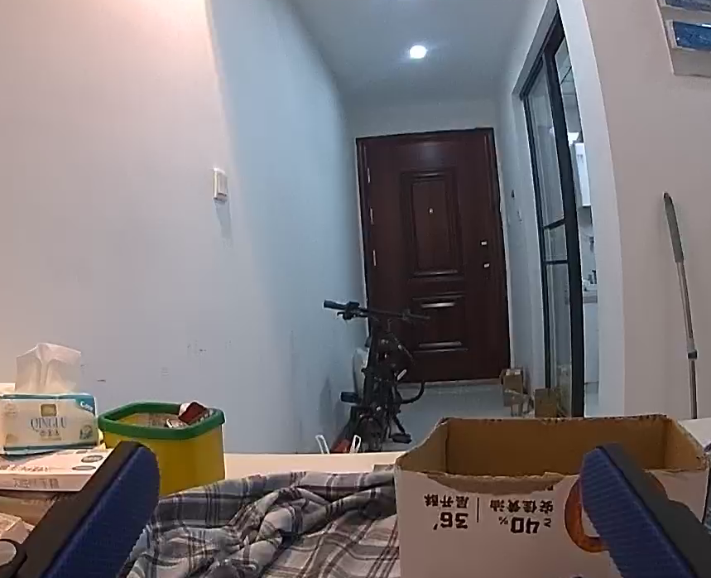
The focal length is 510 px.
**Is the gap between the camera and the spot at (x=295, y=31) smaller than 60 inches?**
no

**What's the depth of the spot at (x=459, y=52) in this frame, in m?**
about 3.163 meters

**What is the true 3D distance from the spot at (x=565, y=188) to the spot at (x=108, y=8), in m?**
about 2.296 meters

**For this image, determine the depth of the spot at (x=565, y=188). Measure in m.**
about 2.489 meters

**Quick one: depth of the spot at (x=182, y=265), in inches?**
about 48.6 inches

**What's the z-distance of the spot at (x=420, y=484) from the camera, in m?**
about 0.318 meters

